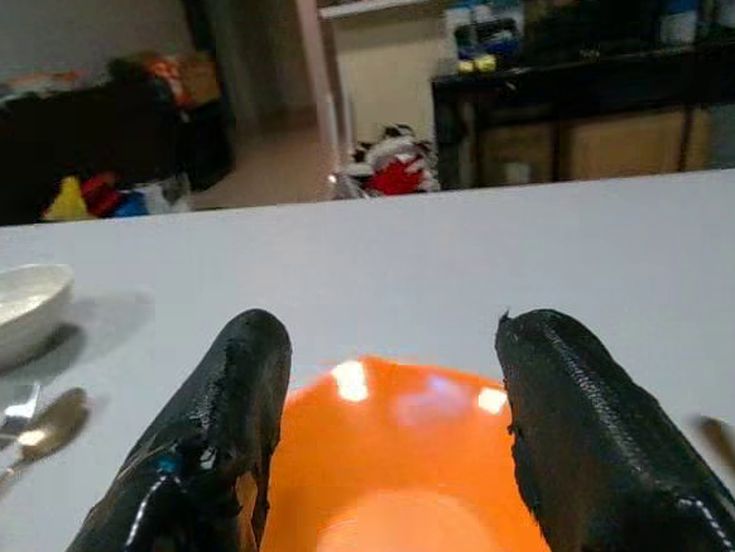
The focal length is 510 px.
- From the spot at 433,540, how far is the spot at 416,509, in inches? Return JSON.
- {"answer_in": 0.7}
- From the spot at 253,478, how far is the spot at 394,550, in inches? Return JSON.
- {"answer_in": 8.7}
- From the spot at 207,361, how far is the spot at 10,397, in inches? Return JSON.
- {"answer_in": 18.0}
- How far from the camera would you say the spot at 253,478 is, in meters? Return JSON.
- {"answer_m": 0.067}
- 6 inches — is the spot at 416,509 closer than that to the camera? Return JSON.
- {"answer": false}
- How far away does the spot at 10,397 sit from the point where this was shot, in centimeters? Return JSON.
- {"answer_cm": 42.9}
